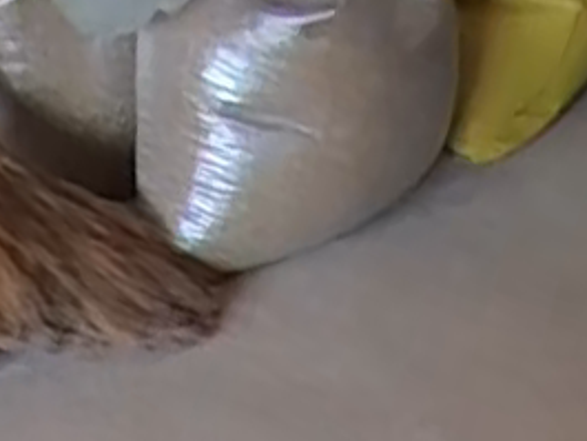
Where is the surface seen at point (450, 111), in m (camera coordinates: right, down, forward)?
(0.191, -0.132, 1.614)

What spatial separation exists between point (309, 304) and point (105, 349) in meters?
0.218

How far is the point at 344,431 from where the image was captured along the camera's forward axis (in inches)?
48.84

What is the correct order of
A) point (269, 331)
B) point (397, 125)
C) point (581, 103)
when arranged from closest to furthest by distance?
point (269, 331), point (397, 125), point (581, 103)

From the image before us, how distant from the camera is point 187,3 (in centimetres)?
134.9

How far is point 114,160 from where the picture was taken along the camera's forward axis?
155.4 centimetres

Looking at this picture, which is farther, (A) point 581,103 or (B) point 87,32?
(A) point 581,103

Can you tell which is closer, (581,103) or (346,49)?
(346,49)

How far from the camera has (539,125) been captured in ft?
5.912

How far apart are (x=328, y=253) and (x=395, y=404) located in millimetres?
242

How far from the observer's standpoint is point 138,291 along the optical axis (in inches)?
53.64

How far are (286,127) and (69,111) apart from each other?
0.980 ft

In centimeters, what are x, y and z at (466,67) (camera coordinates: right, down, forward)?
(21.1, -18.7, 162.4)

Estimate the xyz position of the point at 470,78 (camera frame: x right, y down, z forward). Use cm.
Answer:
(21.9, -17.5, 164.2)

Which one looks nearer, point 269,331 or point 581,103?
point 269,331

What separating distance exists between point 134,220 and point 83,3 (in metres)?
0.235

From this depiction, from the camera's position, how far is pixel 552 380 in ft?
4.369

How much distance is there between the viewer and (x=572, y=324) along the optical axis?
1473 mm

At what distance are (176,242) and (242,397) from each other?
25.1 centimetres

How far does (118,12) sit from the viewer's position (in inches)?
54.26

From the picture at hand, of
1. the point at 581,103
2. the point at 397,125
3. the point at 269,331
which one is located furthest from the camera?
the point at 581,103

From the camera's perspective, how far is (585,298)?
5.087 ft

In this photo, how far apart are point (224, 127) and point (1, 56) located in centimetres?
29.2
